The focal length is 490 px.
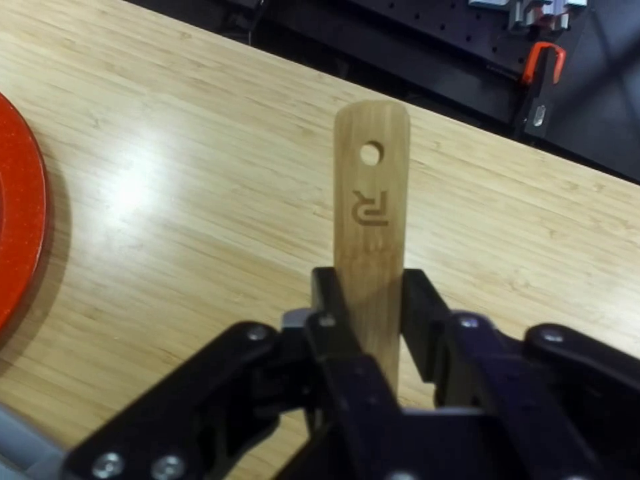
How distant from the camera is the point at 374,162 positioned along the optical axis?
0.16m

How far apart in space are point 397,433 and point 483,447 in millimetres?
19

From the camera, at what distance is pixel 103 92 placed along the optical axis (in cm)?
36.3

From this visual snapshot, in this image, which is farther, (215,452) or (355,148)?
(355,148)

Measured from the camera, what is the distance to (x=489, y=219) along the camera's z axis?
36.5 centimetres

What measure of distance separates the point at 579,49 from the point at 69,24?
18.19 inches

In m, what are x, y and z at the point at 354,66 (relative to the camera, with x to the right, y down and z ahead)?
(0.032, -0.165, 0.470)

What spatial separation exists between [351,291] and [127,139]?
0.864ft

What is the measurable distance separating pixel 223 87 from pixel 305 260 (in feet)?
0.49

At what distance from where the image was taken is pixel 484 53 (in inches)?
18.13

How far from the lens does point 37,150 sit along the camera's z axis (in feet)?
1.06

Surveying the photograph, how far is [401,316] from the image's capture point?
167 mm

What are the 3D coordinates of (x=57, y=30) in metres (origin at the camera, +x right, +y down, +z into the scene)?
(-0.207, -0.166, 0.374)

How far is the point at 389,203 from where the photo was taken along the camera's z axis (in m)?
0.16

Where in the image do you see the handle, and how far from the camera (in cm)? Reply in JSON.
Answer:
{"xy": [371, 227], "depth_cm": 15.9}

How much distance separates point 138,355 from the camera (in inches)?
12.42

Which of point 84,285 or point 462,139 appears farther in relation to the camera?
point 462,139

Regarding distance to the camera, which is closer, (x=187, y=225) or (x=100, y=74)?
(x=187, y=225)
